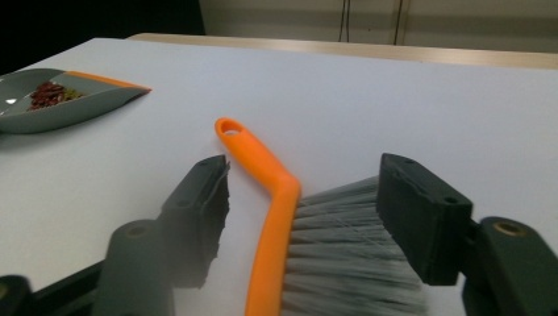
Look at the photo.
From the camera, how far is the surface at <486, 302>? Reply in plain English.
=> Approximately 6.1 centimeters.
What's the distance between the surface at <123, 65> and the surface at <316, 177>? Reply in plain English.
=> Around 37.9 centimeters.
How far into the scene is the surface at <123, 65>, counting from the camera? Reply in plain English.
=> Depth: 43.0 centimeters.
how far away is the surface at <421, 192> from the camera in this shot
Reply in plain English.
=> Depth: 7.6 centimeters.
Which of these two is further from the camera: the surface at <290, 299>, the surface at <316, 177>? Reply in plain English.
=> The surface at <316, 177> is more distant.
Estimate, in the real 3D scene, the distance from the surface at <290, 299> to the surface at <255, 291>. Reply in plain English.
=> Roughly 1.7 centimeters.
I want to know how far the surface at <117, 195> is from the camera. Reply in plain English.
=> Somewhere near 21.1 centimeters.
